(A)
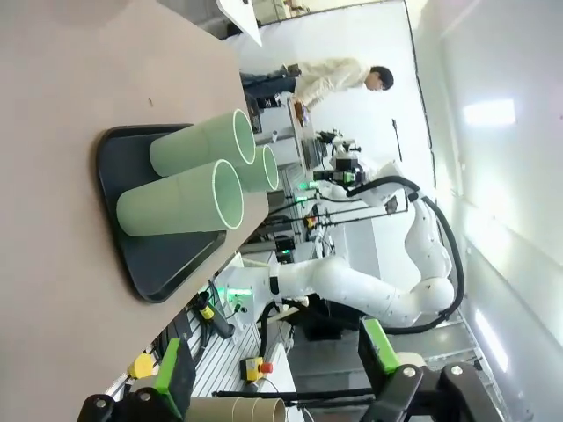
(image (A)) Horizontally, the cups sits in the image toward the left.
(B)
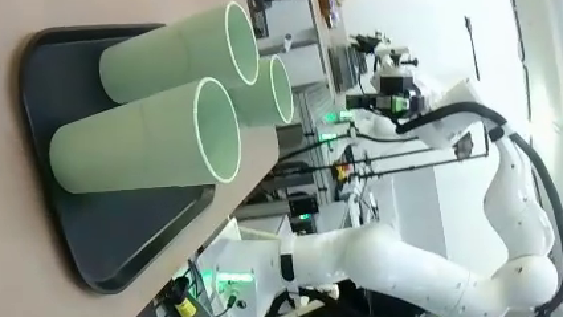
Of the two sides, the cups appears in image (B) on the left.
